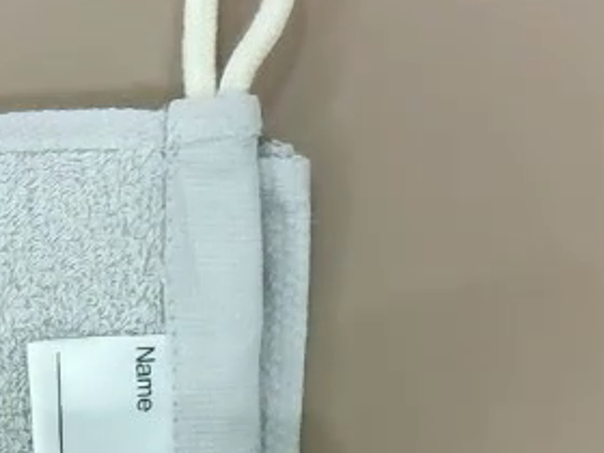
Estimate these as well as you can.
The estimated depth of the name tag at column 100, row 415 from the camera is 6 inches.
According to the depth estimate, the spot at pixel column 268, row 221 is 6 inches from the camera.
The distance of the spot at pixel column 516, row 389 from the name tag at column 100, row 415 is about 3 inches.
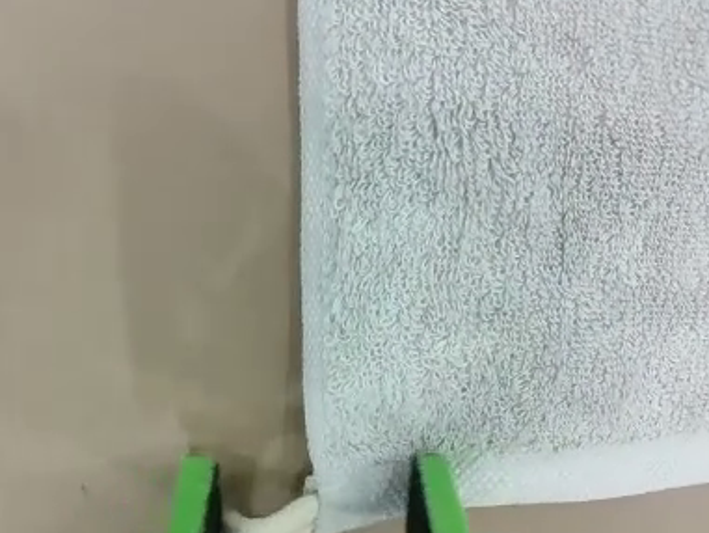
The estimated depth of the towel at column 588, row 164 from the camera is 5 inches.
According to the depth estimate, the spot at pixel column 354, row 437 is 6 inches from the camera.
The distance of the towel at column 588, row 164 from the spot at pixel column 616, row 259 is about 1 inch.
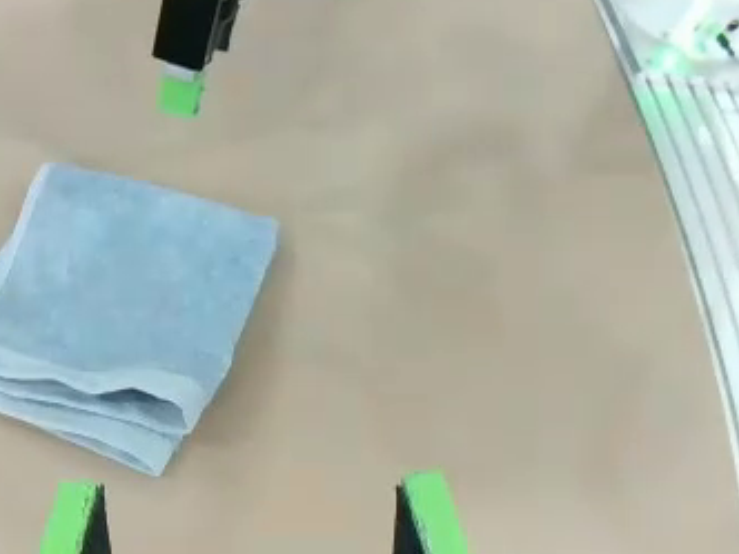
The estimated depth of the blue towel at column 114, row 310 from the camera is 19 inches.
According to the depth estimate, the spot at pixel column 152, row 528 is 17 inches from the camera.
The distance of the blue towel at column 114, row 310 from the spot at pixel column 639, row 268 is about 15 inches.
